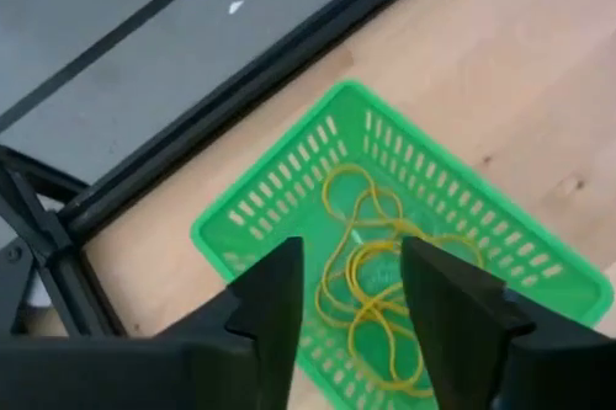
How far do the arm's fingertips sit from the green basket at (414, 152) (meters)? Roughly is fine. about 0.10 m
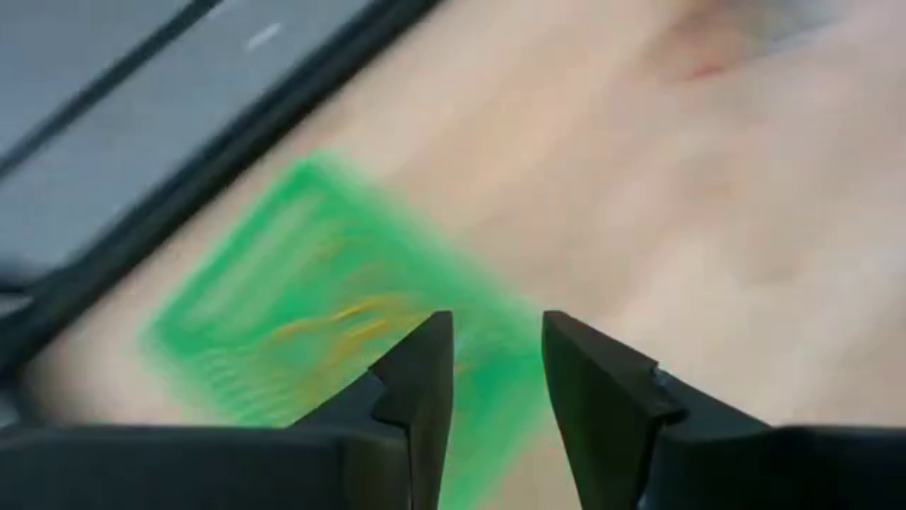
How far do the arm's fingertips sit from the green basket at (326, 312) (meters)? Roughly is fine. about 0.16 m
